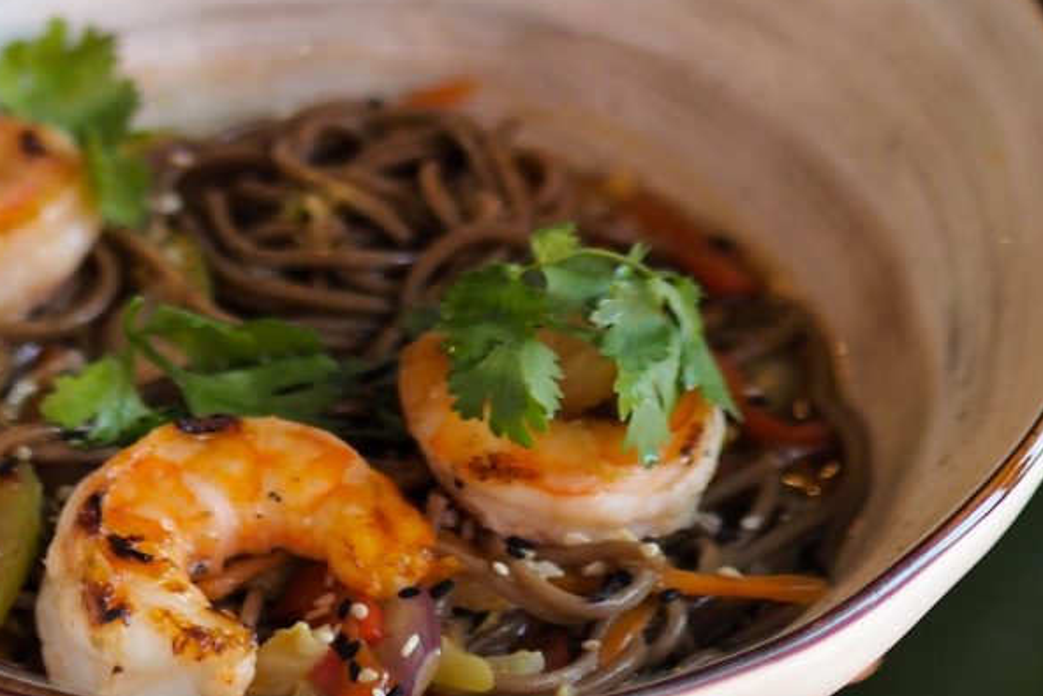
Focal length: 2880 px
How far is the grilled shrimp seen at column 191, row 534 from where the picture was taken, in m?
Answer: 0.374 m
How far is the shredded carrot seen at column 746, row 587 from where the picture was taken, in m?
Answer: 0.393 m
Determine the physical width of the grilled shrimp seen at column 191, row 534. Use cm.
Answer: 3.4 cm
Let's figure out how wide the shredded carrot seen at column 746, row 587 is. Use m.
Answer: 0.003 m
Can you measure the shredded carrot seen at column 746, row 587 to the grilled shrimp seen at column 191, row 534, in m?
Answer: 0.078 m
